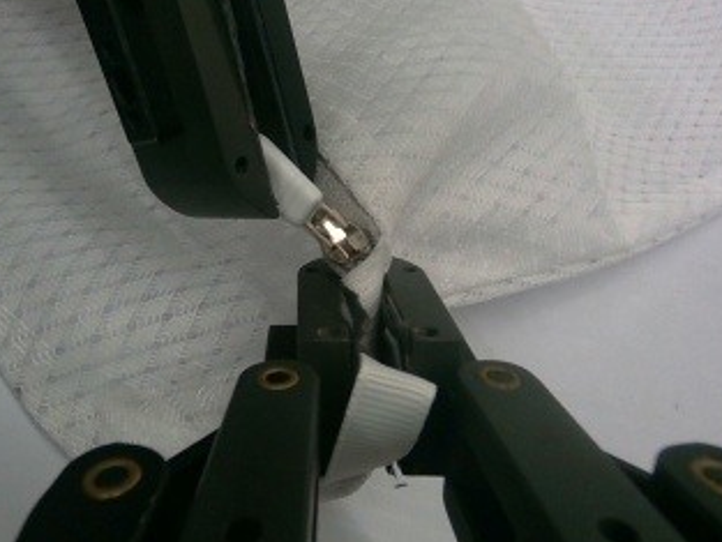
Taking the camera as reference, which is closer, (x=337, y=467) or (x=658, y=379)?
(x=337, y=467)

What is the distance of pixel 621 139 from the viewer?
0.18m

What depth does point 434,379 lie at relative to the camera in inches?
2.99

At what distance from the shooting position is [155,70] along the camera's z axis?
0.08 meters

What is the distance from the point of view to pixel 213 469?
5.2 centimetres

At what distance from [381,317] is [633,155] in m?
0.13

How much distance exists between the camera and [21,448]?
0.356 feet

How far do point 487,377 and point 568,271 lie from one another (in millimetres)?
93

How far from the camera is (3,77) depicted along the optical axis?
140 mm

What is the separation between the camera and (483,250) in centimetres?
13.7

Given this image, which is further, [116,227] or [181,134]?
[116,227]

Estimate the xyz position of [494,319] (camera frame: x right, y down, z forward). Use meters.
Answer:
(0.036, 0.013, 0.139)

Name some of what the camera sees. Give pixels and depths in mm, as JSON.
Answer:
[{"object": "metal slider", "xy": [335, 238], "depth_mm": 85}]

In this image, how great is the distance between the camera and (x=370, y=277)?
89 millimetres

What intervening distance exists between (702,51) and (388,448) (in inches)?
8.44

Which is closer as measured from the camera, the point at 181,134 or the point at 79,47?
the point at 181,134

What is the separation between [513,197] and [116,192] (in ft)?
0.37

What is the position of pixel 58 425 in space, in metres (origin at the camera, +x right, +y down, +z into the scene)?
(-0.070, 0.036, 0.110)
